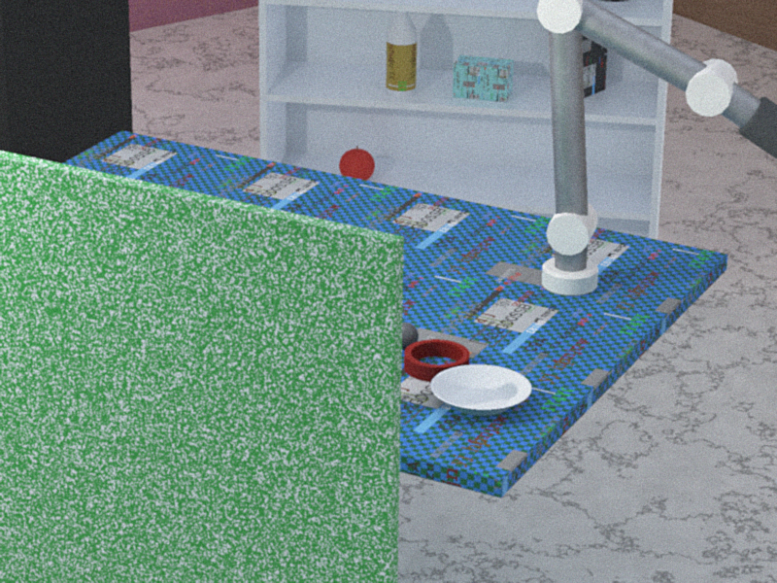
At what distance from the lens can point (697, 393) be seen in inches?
194.17

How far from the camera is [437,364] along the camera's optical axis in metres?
3.457

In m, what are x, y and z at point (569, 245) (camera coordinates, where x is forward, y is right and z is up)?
(3.711, 0.278, 0.071)

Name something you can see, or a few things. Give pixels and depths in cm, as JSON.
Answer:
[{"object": "plate", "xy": [481, 389], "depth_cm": 343.3}]

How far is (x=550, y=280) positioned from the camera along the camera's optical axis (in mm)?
3743

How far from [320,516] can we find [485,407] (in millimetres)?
523

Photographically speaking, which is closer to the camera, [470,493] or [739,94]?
[739,94]

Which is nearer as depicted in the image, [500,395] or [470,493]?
[500,395]

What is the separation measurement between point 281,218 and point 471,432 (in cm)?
64.7

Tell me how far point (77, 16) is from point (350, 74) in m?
0.865

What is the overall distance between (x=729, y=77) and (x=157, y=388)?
107.1 cm

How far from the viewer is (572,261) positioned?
3.733 metres

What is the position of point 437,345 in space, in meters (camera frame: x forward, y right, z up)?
(3.529, 0.072, -0.079)

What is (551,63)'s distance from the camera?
11.892ft

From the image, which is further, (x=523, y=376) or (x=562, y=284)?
(x=562, y=284)

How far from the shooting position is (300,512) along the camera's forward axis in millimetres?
2929

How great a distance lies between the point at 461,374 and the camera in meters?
3.446

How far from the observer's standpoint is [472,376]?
11.312 ft
